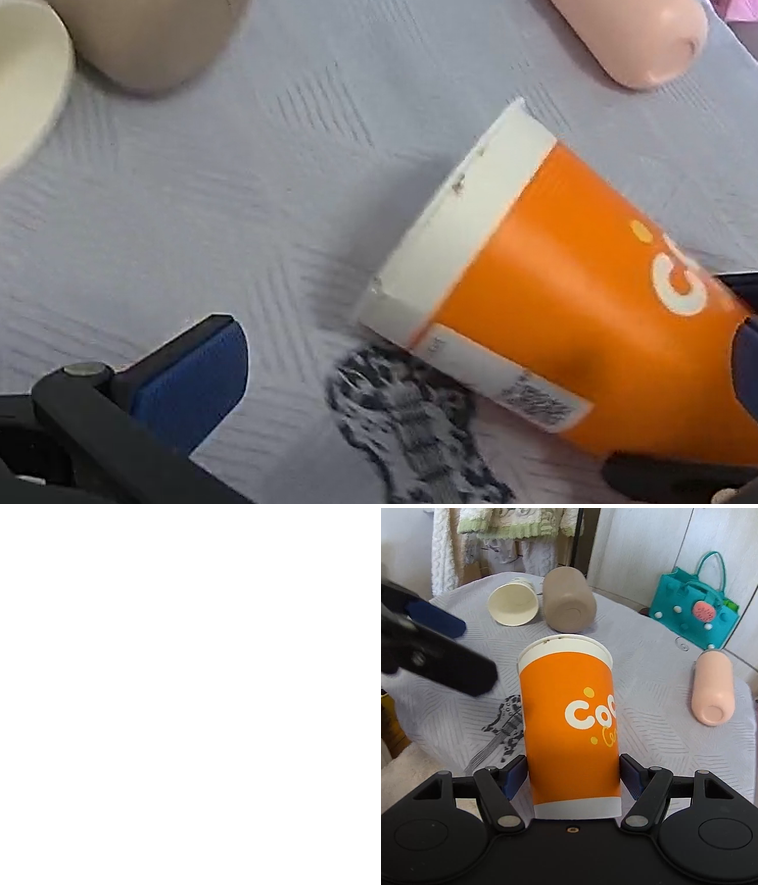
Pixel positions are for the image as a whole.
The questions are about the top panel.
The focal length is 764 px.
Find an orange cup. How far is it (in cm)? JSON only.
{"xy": [555, 311], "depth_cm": 18.8}
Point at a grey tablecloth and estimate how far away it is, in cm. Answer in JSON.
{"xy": [268, 87], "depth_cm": 29.4}
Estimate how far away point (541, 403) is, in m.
0.197
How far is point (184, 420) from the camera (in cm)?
10.7
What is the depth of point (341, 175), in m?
0.276
